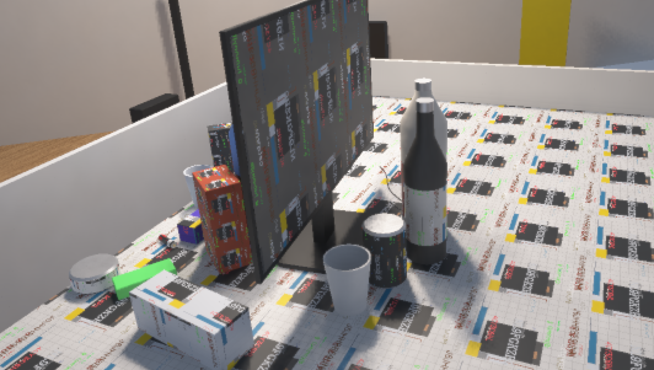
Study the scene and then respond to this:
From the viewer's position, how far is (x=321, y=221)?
3.464 ft

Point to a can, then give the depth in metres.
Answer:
(94,273), 1.002 metres

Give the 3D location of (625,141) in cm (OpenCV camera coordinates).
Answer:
(79.1, -11.4, 142.8)

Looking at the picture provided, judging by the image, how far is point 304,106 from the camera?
89.0 cm

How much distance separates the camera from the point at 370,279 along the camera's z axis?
0.954 meters

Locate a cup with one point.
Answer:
[348,282]

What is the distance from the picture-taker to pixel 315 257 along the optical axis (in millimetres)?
1036

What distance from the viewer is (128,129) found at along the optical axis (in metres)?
1.417

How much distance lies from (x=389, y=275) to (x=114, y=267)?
1.633 ft

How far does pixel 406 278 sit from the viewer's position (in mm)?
965

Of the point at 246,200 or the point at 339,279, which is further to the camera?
the point at 339,279

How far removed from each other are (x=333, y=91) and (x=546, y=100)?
0.970 metres

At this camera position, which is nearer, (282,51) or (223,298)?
(282,51)

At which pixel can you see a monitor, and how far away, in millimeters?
(300, 123), 882 millimeters

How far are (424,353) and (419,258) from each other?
8.85 inches

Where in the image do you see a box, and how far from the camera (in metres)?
(193,320), 0.805 metres

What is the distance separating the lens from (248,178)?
74.1cm

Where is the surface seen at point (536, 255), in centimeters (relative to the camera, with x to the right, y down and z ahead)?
(38.4, 12.8, 100.4)

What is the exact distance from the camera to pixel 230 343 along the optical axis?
806 millimetres

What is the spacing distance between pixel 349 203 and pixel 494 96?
798mm
